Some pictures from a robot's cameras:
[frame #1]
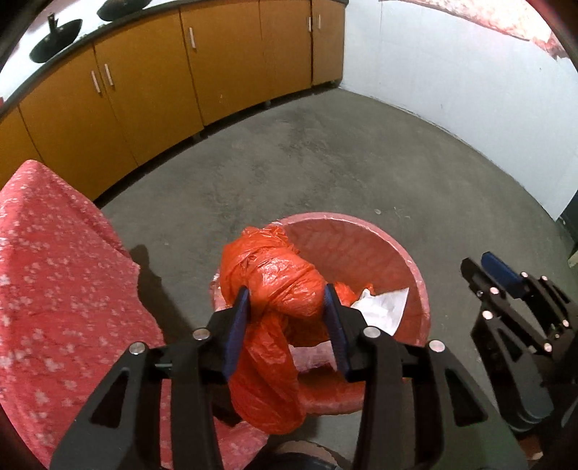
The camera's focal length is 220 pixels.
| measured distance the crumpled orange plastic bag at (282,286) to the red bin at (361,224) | 9.8 inches |
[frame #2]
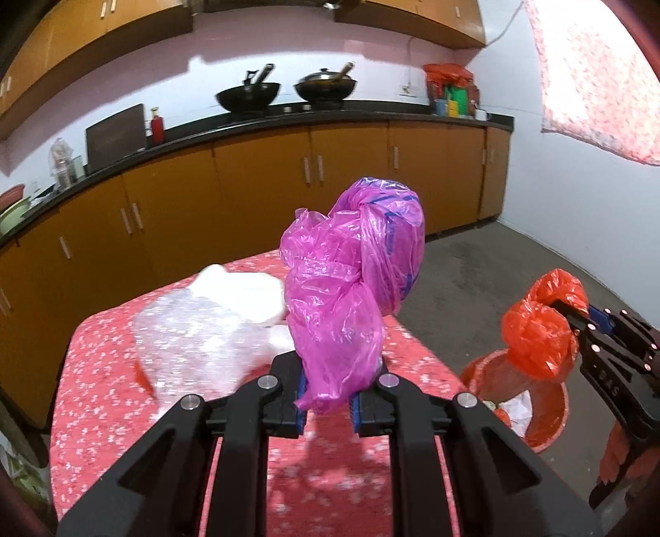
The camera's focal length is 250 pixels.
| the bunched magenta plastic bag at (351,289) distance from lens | 3.9 inches |
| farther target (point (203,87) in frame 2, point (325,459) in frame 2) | point (203,87) in frame 2 |
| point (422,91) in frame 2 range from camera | 59.9 inches |
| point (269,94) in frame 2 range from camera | 36.1 inches |
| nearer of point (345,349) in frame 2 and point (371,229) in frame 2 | point (345,349) in frame 2 |
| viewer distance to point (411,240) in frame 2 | 4.2 inches |
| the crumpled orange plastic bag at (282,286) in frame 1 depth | 4.0 inches |
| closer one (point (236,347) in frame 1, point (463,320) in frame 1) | point (236,347) in frame 1 |
